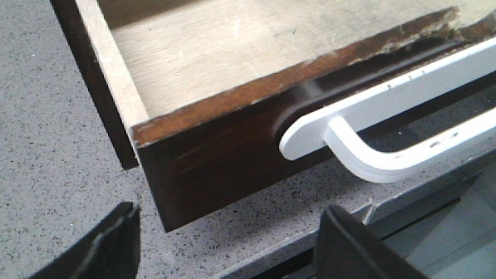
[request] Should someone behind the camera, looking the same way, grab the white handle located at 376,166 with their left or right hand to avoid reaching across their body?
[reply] right
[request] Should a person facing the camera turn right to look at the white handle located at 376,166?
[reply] no
